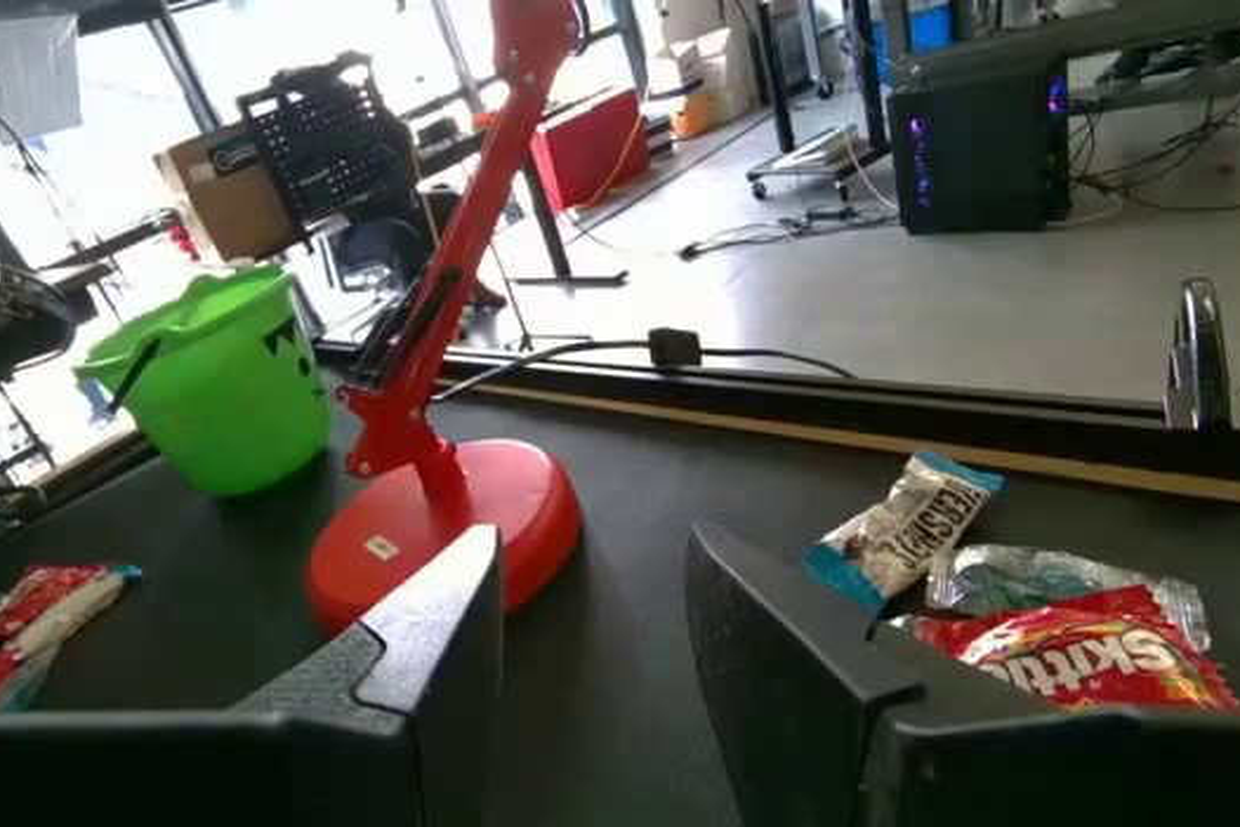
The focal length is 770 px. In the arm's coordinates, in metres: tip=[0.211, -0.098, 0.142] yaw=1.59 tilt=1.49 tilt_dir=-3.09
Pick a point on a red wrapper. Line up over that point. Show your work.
Red wrapper: pixel (1092, 651)
Spot straight below the gripper: below the image
Offset right in the image ≈ 0.114 m
Offset up in the image ≈ 0.082 m
Image right, in the arm's axes = (cos(yaw), sin(yaw)) = (cos(1.59), sin(1.59)) = (-0.019, 1.000)
Image up, in the arm's axes = (-sin(yaw), cos(yaw)) = (-1.000, -0.019)
Move = offset right · image right + offset up · image up = 0.114 · (-0.019, 1.000) + 0.082 · (-1.000, -0.019) = (-0.084, 0.112) m
Target = tip + move = (0.211, -0.098) + (-0.084, 0.112) = (0.127, 0.014) m
Distance to move = √((-0.084)² + 0.112²) = 0.140 m
Already lined up (within 0.02 m)? 0.140 ≥ 0.02, so no
